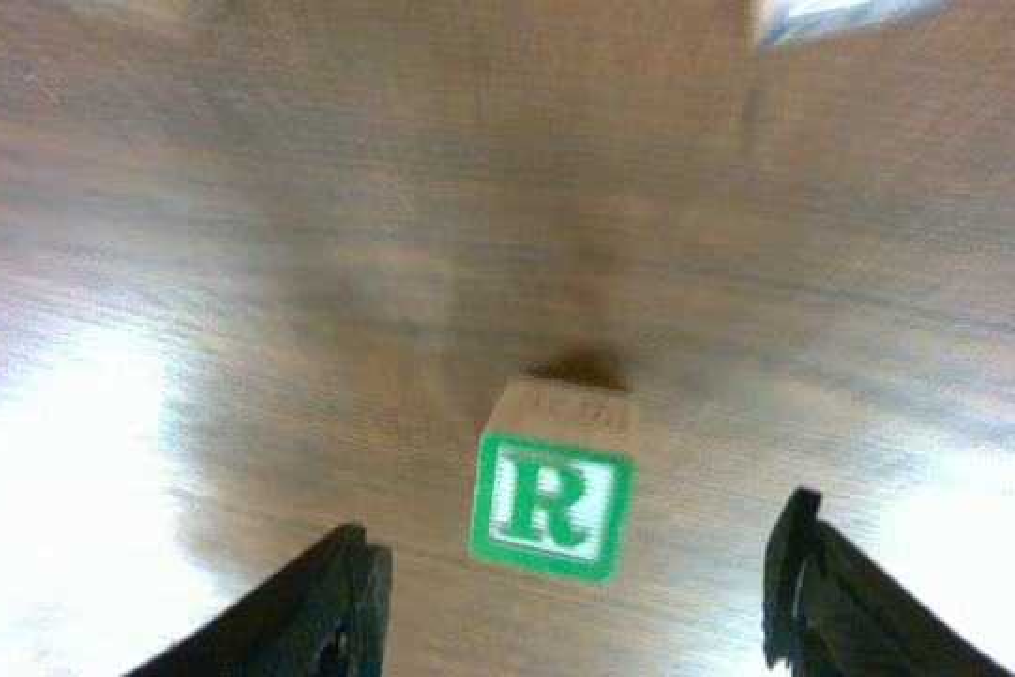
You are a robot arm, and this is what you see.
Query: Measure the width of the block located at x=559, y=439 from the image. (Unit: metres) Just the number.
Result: 0.030
